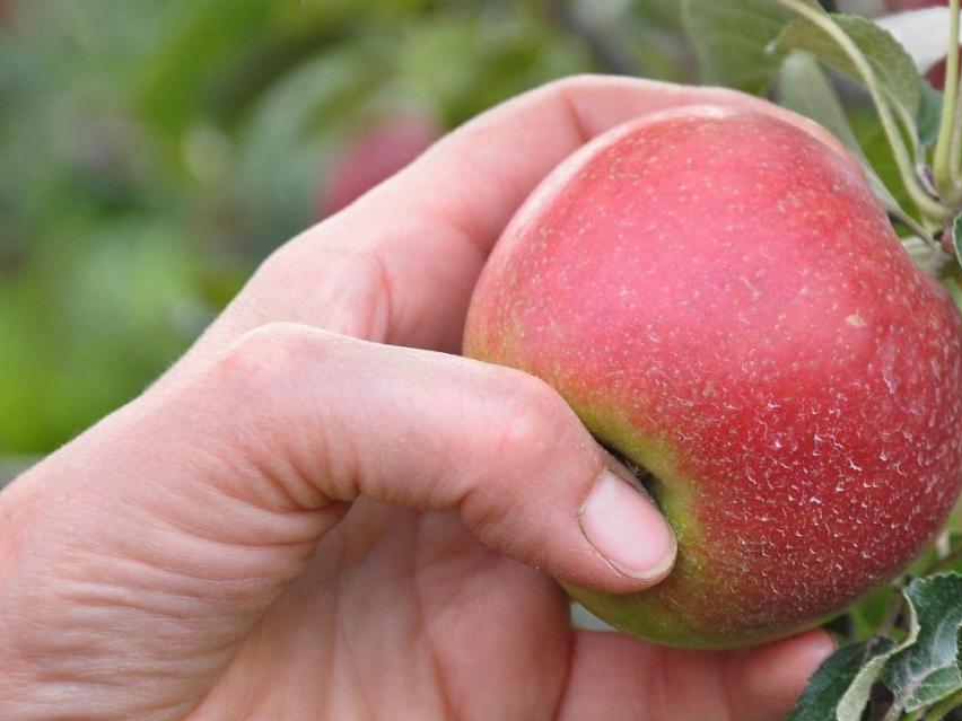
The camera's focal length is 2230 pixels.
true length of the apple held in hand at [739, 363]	3.1 inches.
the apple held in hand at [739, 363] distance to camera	12.8 inches.
